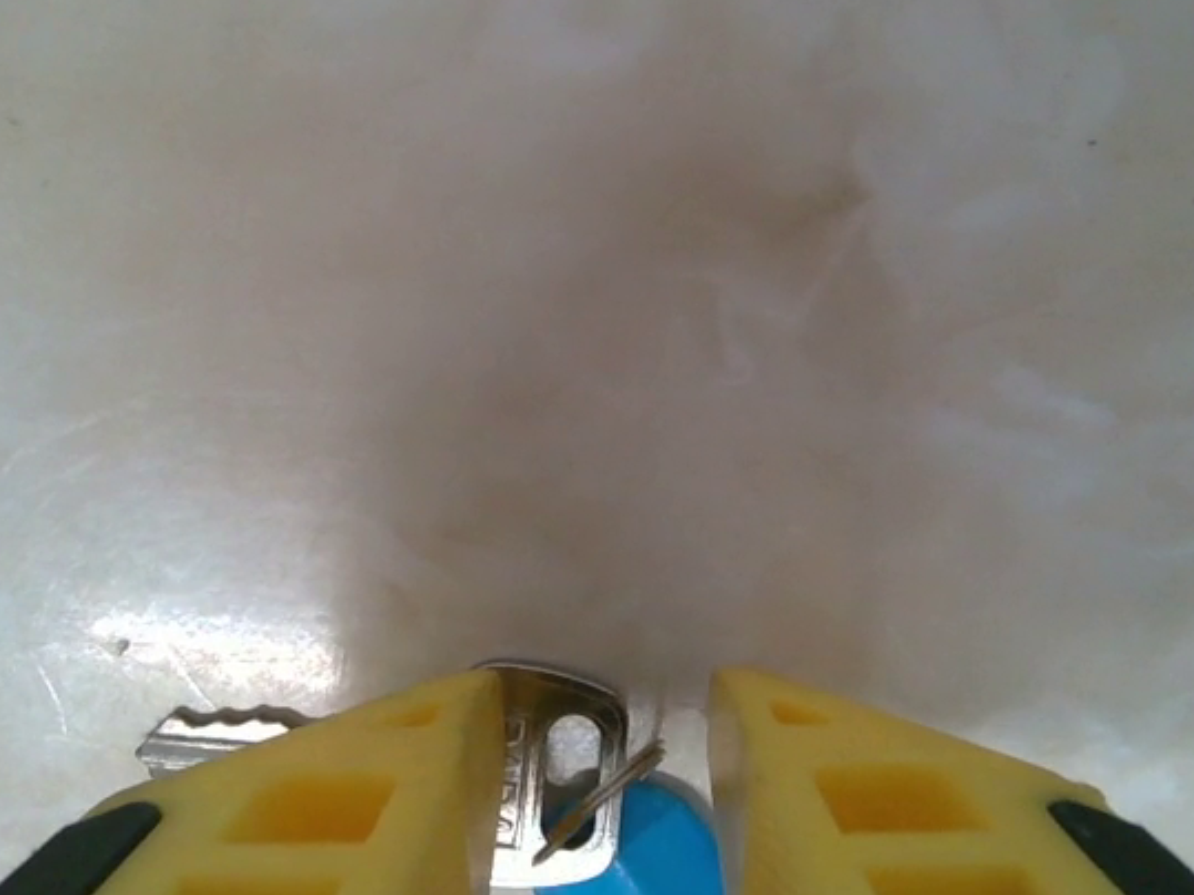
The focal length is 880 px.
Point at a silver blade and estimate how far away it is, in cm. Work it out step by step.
Location: (204, 738)
Endpoints: (137, 751), (283, 706)
Size in pixels = √((283 − 137)² + (751 − 706)²) = 153 px
Actual size ≈ 1.8 cm
Distance from the camera = focal length × actual size / size in pixels = 880 × 1.8 / 153 = 10.4 cm
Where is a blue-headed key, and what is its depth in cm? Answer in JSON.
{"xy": [672, 849], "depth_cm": 10.0}
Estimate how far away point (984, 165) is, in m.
0.08
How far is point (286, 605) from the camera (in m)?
0.09
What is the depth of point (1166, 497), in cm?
9.3
